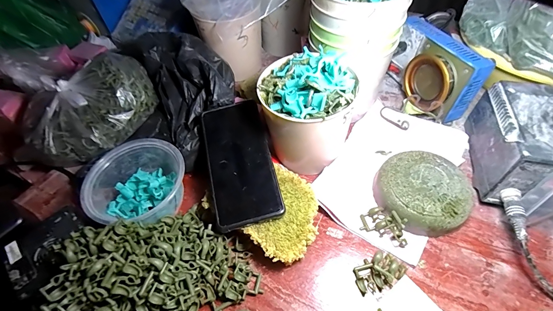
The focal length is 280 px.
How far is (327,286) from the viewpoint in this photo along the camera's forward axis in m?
0.303

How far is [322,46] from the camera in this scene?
34.8cm

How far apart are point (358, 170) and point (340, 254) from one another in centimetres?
11.6

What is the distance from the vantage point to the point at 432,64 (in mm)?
394

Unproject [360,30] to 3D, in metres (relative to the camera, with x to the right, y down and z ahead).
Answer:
(0.093, -0.137, 0.309)

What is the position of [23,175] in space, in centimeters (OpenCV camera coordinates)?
(-41.1, 3.3, 45.6)

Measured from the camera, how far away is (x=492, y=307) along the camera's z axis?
0.920 feet

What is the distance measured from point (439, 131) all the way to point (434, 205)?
14.3 centimetres

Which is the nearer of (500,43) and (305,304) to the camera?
(305,304)

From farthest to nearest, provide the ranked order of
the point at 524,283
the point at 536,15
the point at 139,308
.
the point at 536,15 > the point at 524,283 > the point at 139,308

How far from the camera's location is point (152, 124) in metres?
0.416

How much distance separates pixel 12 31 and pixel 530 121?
0.820m

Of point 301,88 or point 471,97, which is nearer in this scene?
point 301,88

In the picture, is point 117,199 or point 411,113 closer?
point 117,199

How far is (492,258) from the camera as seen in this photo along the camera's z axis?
12.10 inches

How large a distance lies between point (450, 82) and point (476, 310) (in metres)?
0.274

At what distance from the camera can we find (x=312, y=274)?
0.311m

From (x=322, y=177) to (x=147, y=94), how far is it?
27.9cm

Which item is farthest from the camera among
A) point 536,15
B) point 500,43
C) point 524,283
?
point 500,43

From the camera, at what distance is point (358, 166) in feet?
1.258

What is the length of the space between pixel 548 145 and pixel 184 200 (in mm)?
414

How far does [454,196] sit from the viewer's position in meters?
0.317

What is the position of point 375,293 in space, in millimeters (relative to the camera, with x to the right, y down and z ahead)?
(104, 145, 295)
